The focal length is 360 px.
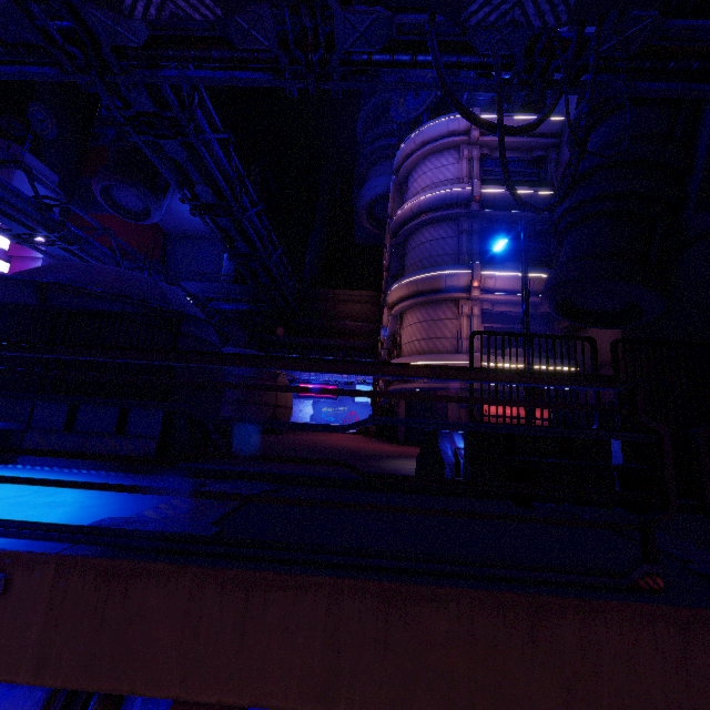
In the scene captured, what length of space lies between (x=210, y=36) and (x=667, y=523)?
477 inches

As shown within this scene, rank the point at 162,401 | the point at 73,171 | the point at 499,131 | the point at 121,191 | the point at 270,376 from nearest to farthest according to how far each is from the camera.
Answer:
1. the point at 499,131
2. the point at 162,401
3. the point at 270,376
4. the point at 121,191
5. the point at 73,171

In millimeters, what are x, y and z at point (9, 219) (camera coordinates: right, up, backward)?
(-14723, 5790, -15125)

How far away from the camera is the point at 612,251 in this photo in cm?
817

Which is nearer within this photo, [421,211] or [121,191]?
[421,211]

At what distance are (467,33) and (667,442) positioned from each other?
27.2 ft

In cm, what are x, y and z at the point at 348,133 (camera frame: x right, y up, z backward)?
(-96, 3466, -5559)

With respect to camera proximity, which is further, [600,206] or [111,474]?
[600,206]

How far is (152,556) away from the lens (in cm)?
211

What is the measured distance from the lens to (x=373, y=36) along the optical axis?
7027 mm

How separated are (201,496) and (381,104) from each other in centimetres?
4244

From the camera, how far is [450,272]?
59.5 feet

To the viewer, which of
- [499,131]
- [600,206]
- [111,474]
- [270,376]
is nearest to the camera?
[499,131]

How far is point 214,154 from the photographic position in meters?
15.0

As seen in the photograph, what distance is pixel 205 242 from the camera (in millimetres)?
46750

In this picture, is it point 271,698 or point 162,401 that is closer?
point 271,698

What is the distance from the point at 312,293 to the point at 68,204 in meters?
23.1

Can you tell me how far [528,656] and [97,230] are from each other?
2449 cm

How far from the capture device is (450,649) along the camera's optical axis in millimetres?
1911

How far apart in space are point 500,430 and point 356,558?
3.97 feet

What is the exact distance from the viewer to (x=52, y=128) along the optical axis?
139 ft

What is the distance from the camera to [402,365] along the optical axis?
2.41 meters

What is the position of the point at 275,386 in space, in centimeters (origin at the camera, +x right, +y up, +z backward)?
(-54, -22, -242)
